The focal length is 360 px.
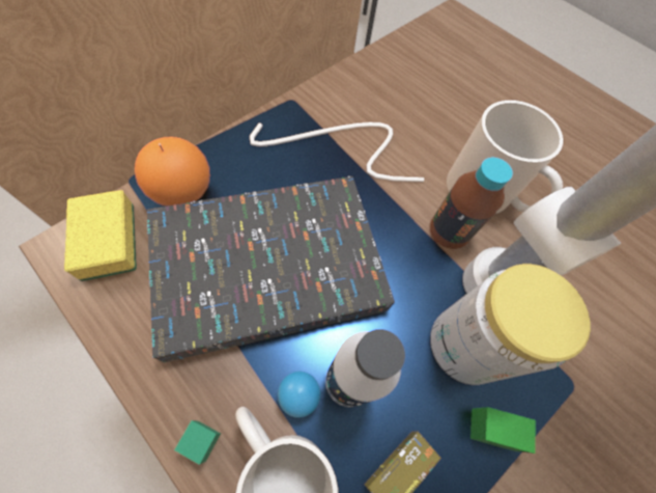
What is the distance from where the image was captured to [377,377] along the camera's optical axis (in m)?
0.216

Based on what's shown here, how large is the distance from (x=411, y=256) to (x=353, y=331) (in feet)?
0.382

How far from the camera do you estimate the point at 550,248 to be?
0.955 feet

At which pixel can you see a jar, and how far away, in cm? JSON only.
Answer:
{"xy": [511, 326], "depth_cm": 25.8}

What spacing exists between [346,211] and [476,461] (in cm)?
28.1

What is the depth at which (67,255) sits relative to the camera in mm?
365

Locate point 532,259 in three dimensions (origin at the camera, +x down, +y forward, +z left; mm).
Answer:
(12, 322, -184)

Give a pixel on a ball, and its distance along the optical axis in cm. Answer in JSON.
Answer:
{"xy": [298, 393], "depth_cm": 31.5}

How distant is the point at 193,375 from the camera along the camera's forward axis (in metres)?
0.353

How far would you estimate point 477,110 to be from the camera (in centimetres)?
55.0

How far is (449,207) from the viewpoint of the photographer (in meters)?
0.390

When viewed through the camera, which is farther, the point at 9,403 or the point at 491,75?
the point at 9,403

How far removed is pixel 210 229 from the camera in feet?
1.282

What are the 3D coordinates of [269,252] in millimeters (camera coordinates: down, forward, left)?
(7, 384, 63)

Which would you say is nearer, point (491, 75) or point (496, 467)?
point (496, 467)

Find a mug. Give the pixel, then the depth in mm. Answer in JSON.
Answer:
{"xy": [282, 464], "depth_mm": 321}

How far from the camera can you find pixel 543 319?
0.262 m

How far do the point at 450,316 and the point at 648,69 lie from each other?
2.651 metres

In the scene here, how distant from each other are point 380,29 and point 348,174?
1.943m

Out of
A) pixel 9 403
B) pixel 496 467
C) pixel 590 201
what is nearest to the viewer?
pixel 590 201
